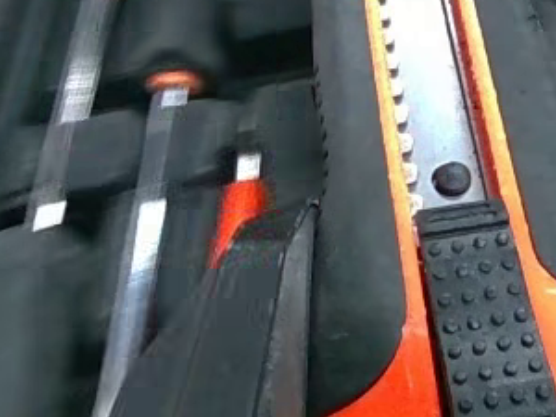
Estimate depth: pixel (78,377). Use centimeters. Roughly 13.3cm
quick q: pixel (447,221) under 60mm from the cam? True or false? False
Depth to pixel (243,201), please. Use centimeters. Roughly 13.7cm
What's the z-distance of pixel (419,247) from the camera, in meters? Roughly 0.094m
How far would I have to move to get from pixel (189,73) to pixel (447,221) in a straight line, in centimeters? Roughly 8.8cm
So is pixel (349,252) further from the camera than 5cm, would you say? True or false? True
